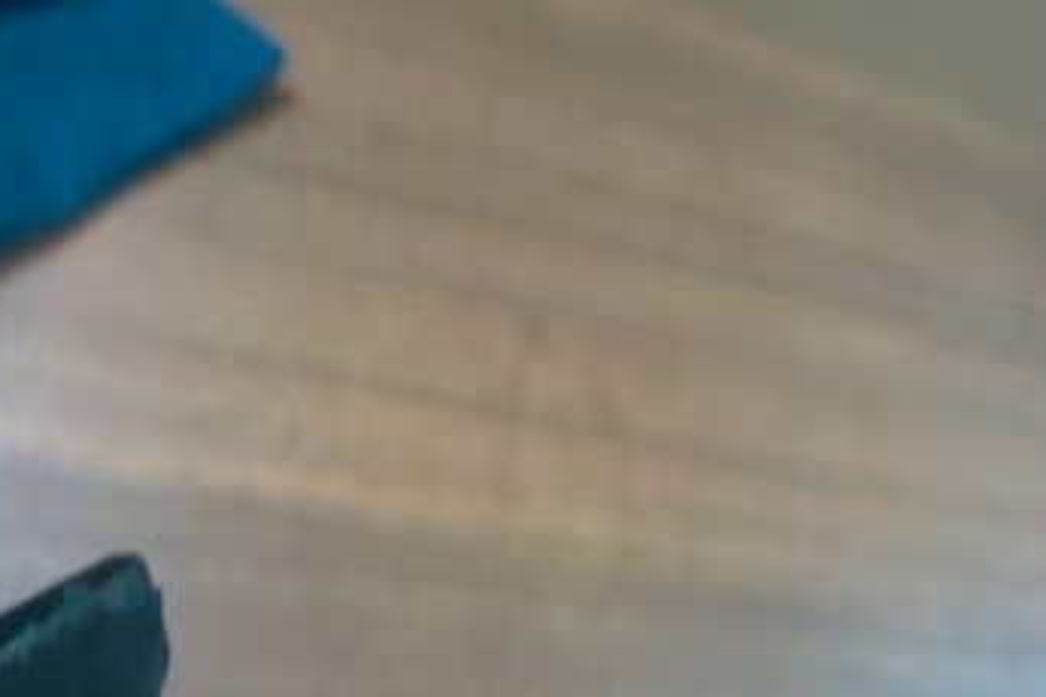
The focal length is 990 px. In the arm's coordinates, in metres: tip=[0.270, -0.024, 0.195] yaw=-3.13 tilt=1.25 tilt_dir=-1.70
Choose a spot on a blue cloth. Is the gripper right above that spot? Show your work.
Blue cloth: pixel (1, 59)
Spot straight below the gripper: below the picture
Error right in the picture ≈ -0.167 m
Error up in the picture ≈ 0.253 m
Picture right, in the arm's axes = (cos(yaw), sin(yaw)) = (cos(-3.13), sin(-3.13)) = (-1.000, -0.012)
Picture up, in the arm's axes = (-sin(yaw), cos(yaw)) = (0.012, -1.000)
Move = error right × picture right + error up × picture up = -0.167 × (-1.000, -0.012) + 0.253 × (0.012, -1.000) = (0.170, -0.251) m
Target = tip + move = (0.270, -0.024) + (0.170, -0.251) = (0.440, -0.275) m
Length of the move = √(0.170² + (-0.251)²) = 0.303 m
Lined up (within 0.02 m)? 0.303 ≥ 0.02, so no
